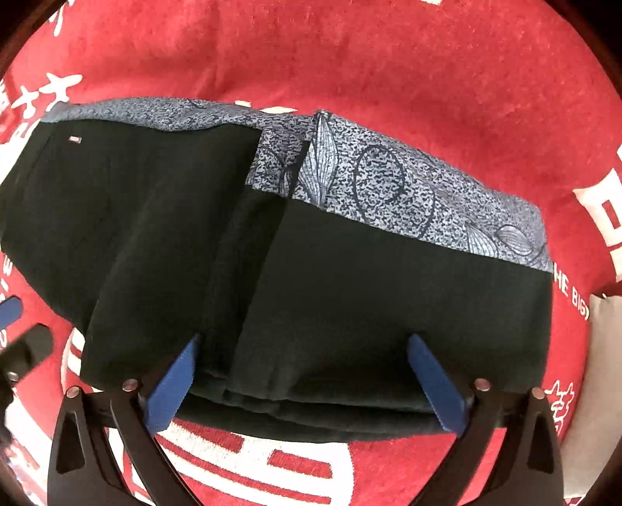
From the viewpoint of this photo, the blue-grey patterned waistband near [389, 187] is 6.2 inches away.
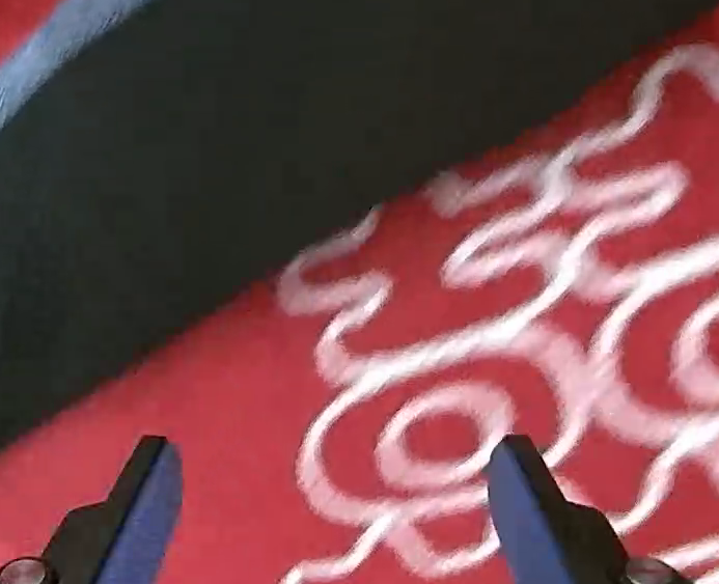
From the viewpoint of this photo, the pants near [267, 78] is 8.1 inches away.
